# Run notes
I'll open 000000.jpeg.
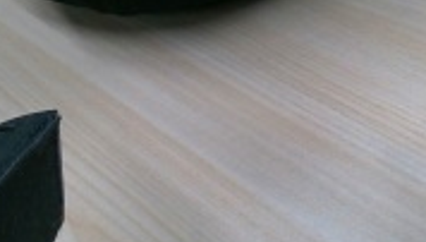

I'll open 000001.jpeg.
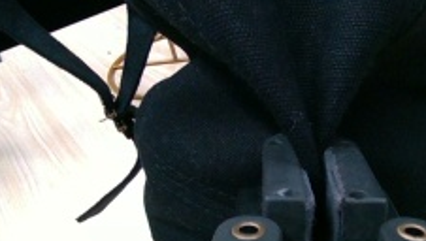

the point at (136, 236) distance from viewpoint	29.7 cm
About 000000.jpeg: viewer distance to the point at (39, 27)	21.2 cm
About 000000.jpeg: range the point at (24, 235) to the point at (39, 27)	14.9 cm
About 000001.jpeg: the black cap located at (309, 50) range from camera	9.1 cm
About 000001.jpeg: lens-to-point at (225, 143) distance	11.0 cm
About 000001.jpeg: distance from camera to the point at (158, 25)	10.6 cm
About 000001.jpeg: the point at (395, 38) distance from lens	8.9 cm
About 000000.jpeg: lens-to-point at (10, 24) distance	21.7 cm
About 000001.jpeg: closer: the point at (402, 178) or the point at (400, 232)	The point at (400, 232)
